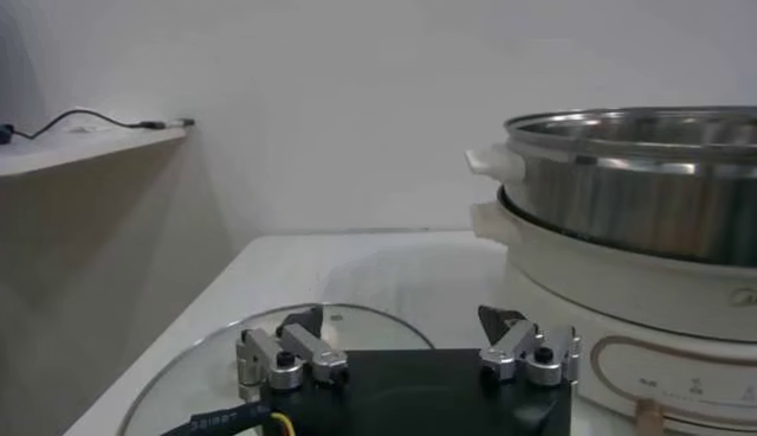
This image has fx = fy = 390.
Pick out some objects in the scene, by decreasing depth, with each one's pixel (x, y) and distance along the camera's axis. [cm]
1. white shelf: [20, 156]; 41.9 cm
2. glass lid: [202, 378]; 37.8 cm
3. white electric cooker: [677, 335]; 26.2 cm
4. stainless steel steamer pot: [677, 183]; 23.2 cm

